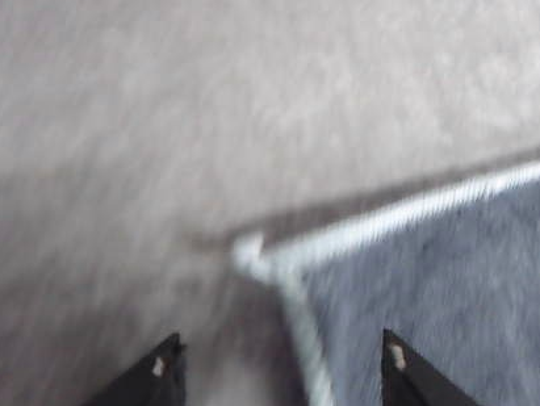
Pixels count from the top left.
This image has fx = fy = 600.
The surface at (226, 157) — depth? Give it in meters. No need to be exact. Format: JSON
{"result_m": 0.15}

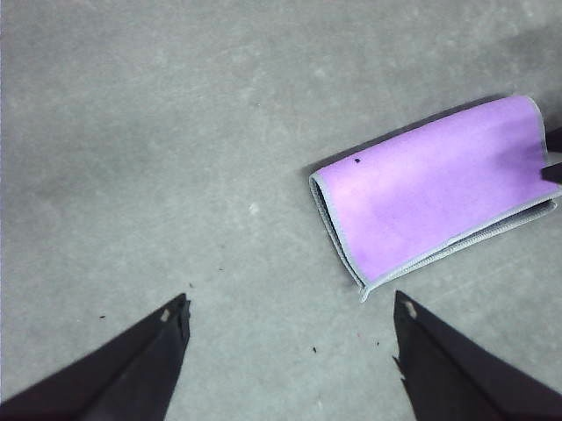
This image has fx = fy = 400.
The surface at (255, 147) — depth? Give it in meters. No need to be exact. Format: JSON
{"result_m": 0.37}

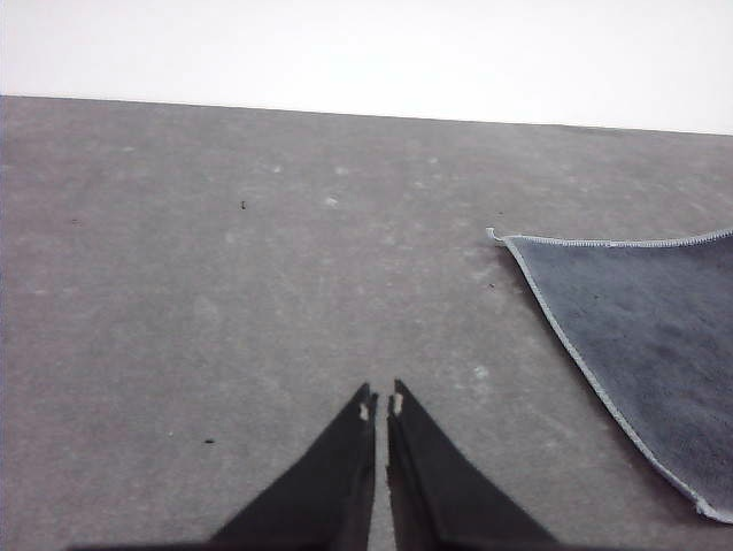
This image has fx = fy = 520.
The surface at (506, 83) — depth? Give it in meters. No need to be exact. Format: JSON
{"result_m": 0.72}

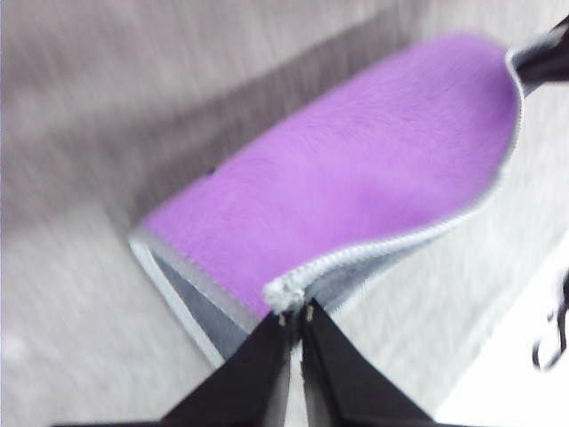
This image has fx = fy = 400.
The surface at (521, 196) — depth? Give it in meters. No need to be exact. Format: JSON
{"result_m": 0.41}

